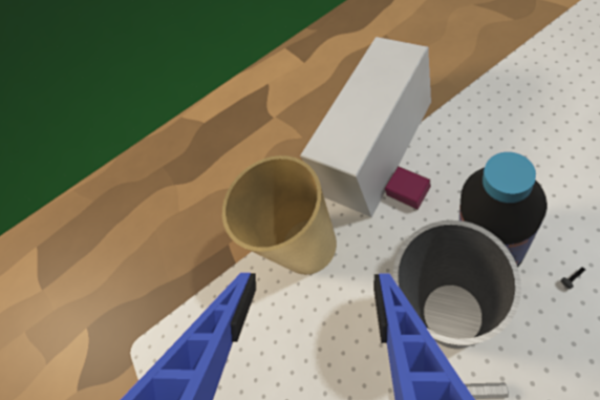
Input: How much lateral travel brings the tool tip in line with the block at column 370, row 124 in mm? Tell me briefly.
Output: Close to 36 millimeters to the right.
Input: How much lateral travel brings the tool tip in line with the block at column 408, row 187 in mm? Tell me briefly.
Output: Close to 75 millimeters to the right.
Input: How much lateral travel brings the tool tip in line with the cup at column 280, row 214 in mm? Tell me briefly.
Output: Close to 48 millimeters to the left.
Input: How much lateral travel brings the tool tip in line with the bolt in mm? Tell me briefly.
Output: Close to 193 millimeters to the right.
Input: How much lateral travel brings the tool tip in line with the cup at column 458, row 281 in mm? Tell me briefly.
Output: Close to 108 millimeters to the right.
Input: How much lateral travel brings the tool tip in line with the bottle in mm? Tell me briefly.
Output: Close to 115 millimeters to the right.
